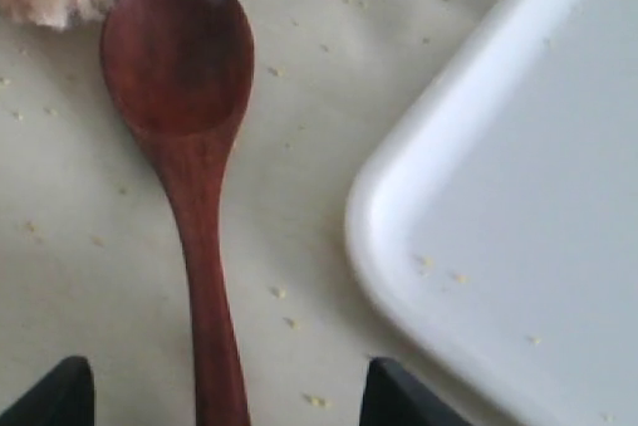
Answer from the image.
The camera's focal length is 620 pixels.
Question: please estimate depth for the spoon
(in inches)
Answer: Approx. 6.5 inches.

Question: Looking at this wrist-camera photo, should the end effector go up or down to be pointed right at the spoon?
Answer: Up.

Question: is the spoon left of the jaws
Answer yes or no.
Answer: Yes.

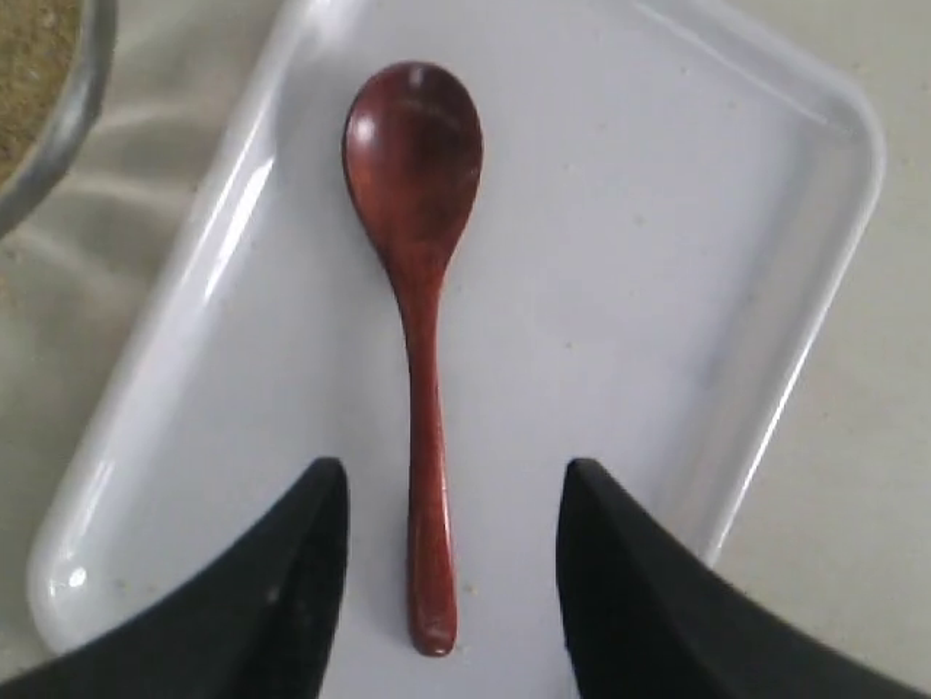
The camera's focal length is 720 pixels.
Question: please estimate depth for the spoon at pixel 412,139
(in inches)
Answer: Approx. 8.3 inches.

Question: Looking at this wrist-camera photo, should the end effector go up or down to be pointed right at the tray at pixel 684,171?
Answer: Up.

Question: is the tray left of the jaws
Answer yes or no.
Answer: No.

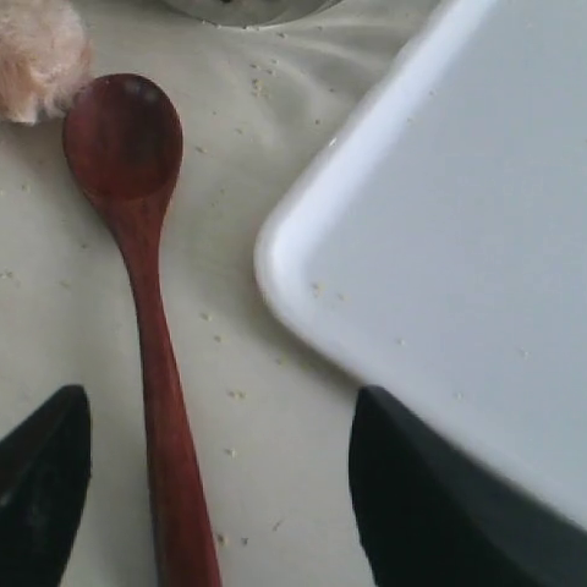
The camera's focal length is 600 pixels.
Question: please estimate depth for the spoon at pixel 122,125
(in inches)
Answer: Approx. 8.3 inches.

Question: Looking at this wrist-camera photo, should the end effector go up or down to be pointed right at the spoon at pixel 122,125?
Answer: Up.

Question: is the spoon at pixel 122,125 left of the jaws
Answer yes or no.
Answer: Yes.

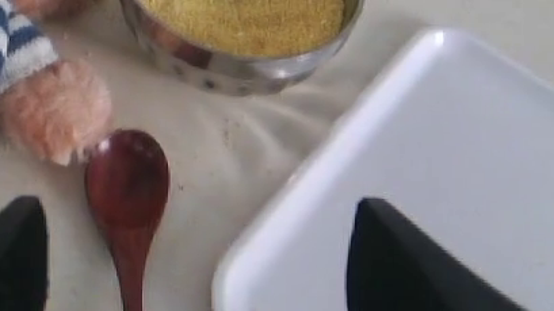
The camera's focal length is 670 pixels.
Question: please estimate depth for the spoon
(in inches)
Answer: Approx. 12.9 inches.

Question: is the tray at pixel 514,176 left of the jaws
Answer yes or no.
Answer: No.

